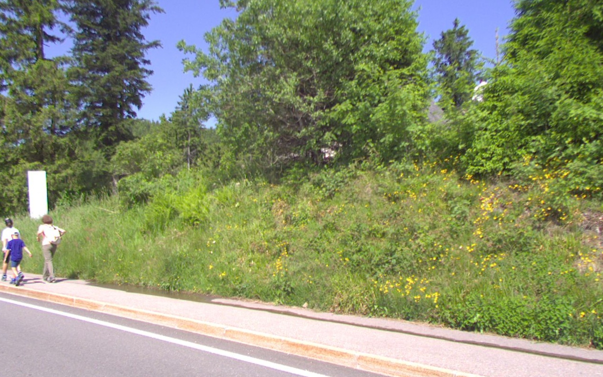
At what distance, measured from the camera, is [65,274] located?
1307 centimetres

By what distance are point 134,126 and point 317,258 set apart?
83.3 feet

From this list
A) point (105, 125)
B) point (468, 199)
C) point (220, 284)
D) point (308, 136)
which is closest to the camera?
point (468, 199)

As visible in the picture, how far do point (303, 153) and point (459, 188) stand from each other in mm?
4678

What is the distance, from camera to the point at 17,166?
95.0 ft

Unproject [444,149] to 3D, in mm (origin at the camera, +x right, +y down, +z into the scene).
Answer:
(3152, -826, 10785)

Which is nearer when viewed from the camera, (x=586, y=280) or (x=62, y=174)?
(x=586, y=280)

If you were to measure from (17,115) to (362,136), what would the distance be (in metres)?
27.1

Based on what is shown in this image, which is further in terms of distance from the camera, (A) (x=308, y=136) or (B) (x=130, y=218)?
(B) (x=130, y=218)

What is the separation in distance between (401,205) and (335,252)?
172 centimetres

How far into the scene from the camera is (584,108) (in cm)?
812

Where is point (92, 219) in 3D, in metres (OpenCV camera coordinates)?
(-7.39, 1.08, 16.15)

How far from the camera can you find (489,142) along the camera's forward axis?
9.16 metres

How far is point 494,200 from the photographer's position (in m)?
8.66

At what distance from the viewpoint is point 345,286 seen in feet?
26.0

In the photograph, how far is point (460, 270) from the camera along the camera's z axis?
7.53 metres

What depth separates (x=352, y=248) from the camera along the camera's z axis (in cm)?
870

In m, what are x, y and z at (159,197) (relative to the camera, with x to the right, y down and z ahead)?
(-4.14, 0.26, 13.52)

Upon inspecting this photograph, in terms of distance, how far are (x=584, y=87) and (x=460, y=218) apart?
11.2ft

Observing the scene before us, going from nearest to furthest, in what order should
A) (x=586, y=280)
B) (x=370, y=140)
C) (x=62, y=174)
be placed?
(x=586, y=280) < (x=370, y=140) < (x=62, y=174)

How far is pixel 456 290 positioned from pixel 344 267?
6.87 feet

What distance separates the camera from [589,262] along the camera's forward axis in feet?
21.9

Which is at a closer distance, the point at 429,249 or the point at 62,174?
the point at 429,249
